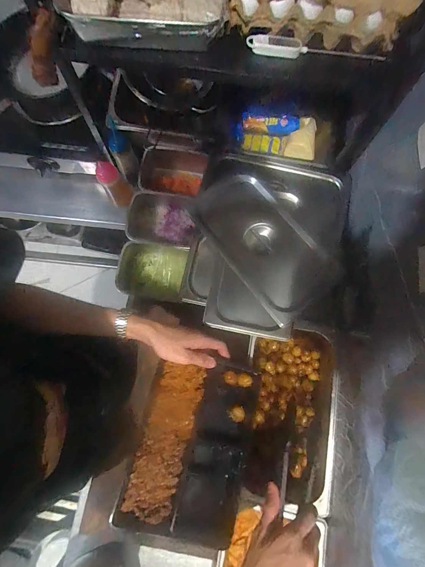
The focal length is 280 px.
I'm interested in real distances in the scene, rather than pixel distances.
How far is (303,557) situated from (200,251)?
1.598 ft

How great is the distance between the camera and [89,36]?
0.431 m

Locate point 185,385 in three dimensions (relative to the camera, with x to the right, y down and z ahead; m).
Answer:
(-0.046, 0.179, 0.488)

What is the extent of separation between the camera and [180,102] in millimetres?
724

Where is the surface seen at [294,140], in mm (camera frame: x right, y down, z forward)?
(208, -362, 700)

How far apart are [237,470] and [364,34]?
73.6 cm

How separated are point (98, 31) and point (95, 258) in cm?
134.2

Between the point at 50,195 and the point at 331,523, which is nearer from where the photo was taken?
the point at 331,523

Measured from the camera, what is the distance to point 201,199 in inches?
24.61

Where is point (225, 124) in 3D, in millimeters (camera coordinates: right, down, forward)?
(37, -436, 763)

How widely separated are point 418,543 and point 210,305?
0.445 meters

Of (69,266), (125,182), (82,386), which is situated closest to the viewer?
(82,386)

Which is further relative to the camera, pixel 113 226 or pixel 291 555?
pixel 113 226

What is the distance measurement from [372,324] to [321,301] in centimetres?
9.5

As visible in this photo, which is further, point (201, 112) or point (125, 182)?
point (125, 182)

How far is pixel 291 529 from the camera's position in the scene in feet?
1.146

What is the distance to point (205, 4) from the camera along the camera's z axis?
411 mm

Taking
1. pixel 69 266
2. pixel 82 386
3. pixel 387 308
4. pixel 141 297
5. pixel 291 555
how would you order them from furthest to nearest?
pixel 69 266
pixel 141 297
pixel 387 308
pixel 82 386
pixel 291 555

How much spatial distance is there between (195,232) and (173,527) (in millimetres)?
557

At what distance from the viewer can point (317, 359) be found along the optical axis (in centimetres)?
59.1

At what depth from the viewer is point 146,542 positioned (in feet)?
1.875

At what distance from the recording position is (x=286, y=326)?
0.525 m

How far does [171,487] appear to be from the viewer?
0.444 metres
